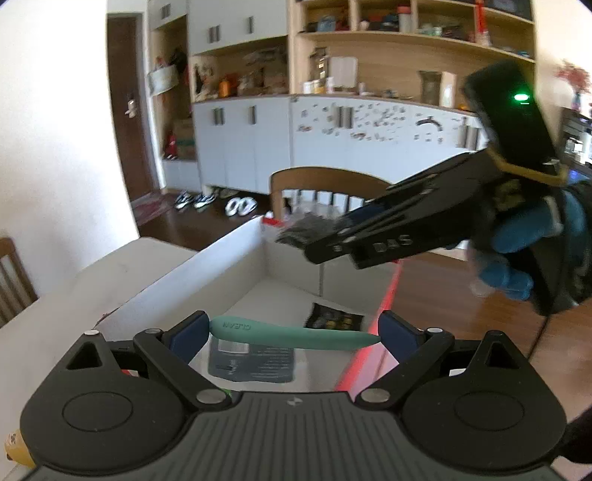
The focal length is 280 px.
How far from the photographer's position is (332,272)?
365mm

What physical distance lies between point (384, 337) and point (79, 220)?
125.8 cm

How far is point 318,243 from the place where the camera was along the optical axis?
0.693ft

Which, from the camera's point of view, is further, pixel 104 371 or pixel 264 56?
pixel 264 56

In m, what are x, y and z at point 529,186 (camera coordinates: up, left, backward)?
(0.028, -0.117, -0.102)

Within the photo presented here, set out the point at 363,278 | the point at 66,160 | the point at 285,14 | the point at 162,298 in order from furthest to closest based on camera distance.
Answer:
1. the point at 285,14
2. the point at 66,160
3. the point at 363,278
4. the point at 162,298

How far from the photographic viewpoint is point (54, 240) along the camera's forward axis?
2.700ft

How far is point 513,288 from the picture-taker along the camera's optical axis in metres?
0.15

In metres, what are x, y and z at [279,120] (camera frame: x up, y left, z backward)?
(0.861, 0.120, -1.882)

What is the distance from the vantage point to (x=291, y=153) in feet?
6.44

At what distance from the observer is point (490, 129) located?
10.3cm

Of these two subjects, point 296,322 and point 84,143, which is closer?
point 296,322

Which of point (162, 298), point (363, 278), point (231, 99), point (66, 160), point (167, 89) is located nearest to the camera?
point (162, 298)

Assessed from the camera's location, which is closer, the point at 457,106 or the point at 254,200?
the point at 457,106

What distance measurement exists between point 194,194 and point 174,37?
70.78 inches

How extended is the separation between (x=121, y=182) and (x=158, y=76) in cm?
188.2

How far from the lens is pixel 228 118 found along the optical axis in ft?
6.77

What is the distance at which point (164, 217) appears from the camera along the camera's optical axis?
238.0 centimetres

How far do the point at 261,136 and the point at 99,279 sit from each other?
1802mm

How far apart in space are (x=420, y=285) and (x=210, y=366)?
4.964 feet

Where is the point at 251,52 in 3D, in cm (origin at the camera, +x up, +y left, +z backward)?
(164.6, 38.7, -201.6)

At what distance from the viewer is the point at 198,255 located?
0.31 m

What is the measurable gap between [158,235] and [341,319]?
2.14 meters
